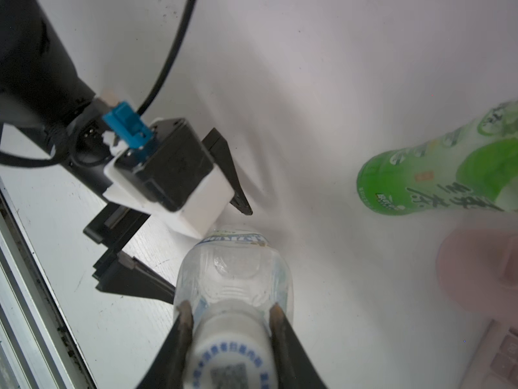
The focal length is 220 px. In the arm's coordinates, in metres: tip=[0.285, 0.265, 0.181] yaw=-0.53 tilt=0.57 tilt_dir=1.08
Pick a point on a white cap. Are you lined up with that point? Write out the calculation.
White cap: pixel (231, 357)
Going straight down, the gripper lands at: (231, 317)
Error right in the picture ≈ 0.001 m
Error up in the picture ≈ 0.001 m
Picture right, in the arm's axes = (cos(yaw), sin(yaw)) = (cos(-0.53), sin(-0.53)) = (0.863, -0.506)
Picture up, in the arm's axes = (-sin(yaw), cos(yaw)) = (0.506, 0.863)
Move = error right × picture right + error up × picture up = 0.001 × (0.863, -0.506) + 0.001 × (0.506, 0.863) = (0.001, 0.000) m
Goal = tip + move = (0.285, 0.265) + (0.001, 0.000) = (0.286, 0.265) m
Length of the move = √(0.001² + 0.000²) = 0.001 m
Lined up (within 0.02 m)? 0.001 < 0.02, so yes
